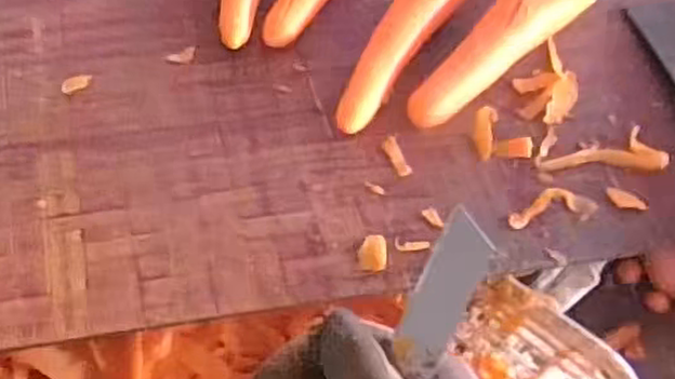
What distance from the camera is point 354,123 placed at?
19.45 inches

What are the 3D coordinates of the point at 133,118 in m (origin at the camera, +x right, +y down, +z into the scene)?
(-0.138, -0.048, 0.487)

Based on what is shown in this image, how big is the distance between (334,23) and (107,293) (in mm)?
269

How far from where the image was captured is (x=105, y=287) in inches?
16.71

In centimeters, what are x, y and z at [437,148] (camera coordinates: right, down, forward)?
(6.3, -2.7, 51.3)

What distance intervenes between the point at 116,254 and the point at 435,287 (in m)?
0.212

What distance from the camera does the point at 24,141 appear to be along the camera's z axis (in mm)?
468

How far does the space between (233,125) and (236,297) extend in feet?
0.406

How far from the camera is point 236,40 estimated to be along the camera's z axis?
1.717ft

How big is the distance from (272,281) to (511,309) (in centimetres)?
19.0

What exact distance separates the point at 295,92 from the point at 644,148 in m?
0.234

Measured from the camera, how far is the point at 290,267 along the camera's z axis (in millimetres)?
452

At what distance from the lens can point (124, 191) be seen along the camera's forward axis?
0.457 meters

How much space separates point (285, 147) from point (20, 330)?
0.664 feet

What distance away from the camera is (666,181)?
20.32 inches

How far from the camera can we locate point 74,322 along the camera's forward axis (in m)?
0.409

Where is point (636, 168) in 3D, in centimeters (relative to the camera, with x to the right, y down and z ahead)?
(19.1, -1.3, 52.1)

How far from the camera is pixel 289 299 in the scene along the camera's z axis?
1.449 ft
